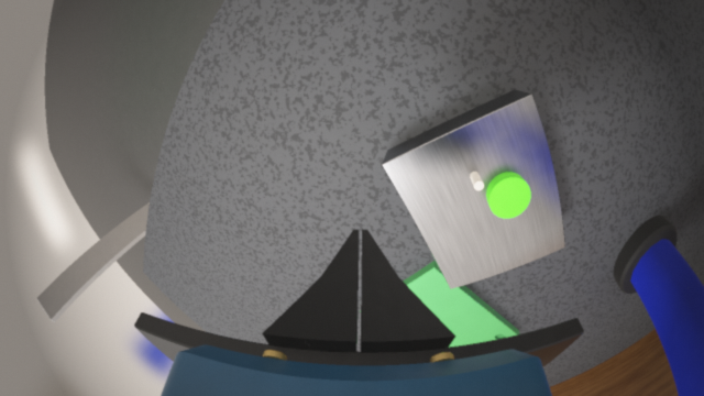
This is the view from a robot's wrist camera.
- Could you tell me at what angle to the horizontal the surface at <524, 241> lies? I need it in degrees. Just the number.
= 0
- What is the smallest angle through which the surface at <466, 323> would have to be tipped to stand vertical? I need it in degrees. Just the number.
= 90
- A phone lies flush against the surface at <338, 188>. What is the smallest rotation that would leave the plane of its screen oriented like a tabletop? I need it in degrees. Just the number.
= 0
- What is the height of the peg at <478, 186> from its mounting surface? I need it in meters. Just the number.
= 0.013
